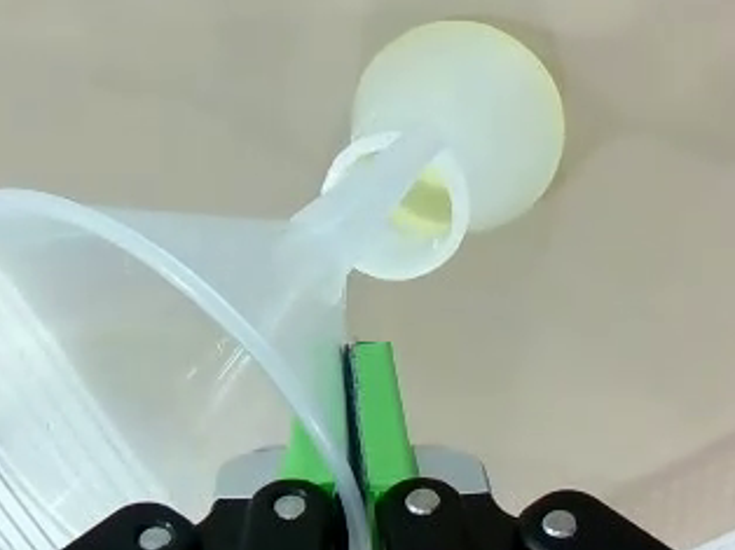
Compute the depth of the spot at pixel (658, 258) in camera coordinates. 0.417 meters or so.
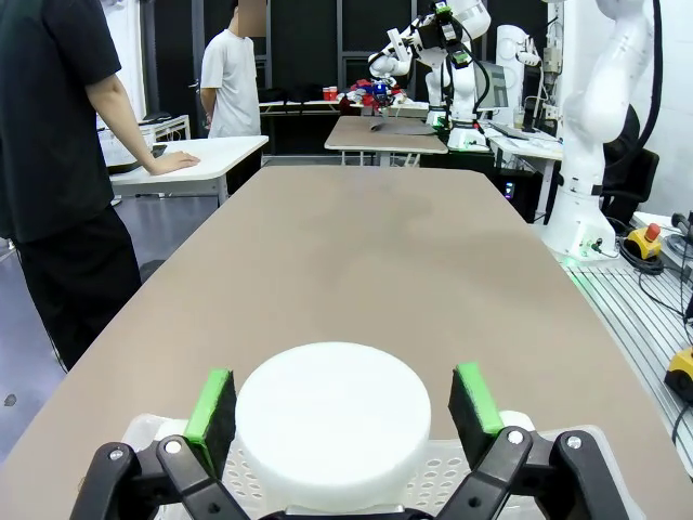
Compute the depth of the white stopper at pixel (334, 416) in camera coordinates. 0.099 meters or so.
